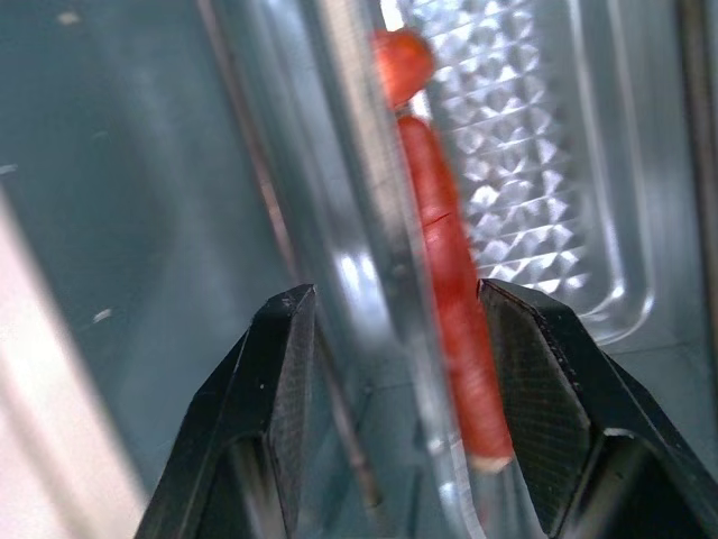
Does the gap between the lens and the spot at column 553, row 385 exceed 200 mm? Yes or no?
no

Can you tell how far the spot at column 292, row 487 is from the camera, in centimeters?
roughly 7.1 cm

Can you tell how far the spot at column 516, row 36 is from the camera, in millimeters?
roughly 231 mm

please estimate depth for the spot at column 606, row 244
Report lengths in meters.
roughly 0.251 m

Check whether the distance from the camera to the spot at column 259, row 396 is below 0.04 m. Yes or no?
no

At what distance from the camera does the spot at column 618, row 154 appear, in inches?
roughly 9.3 in

